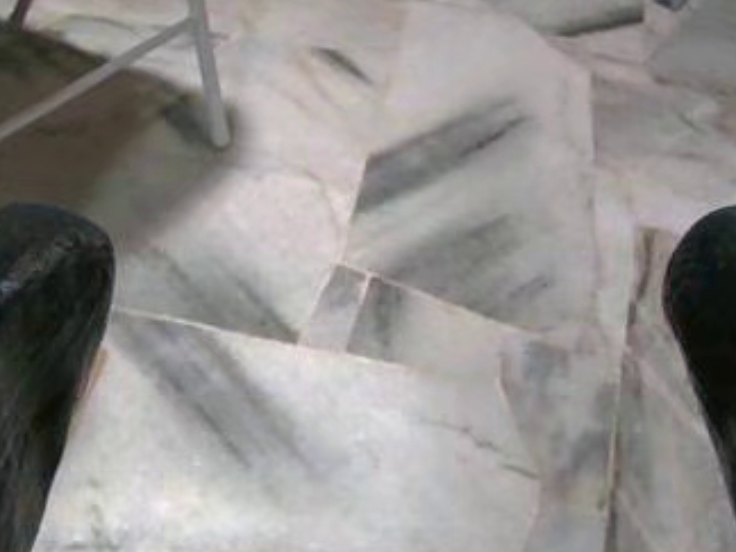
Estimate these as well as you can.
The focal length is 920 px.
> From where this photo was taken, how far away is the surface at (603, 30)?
roughly 1.525 meters
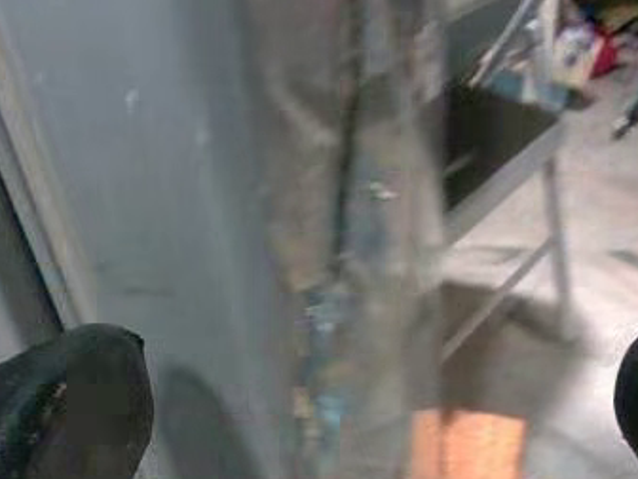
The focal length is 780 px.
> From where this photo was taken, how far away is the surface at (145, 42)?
roughly 0.101 meters
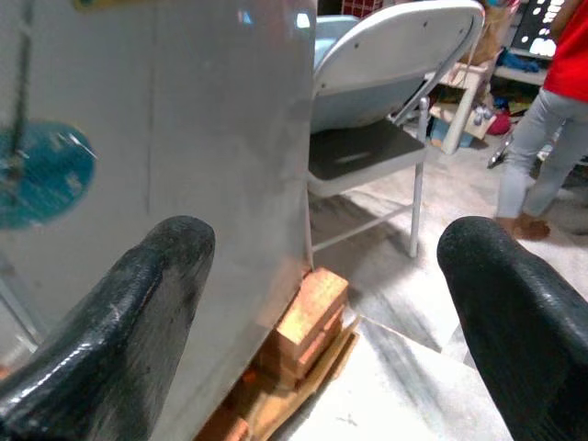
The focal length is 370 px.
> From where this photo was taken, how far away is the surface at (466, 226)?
roughly 0.093 meters
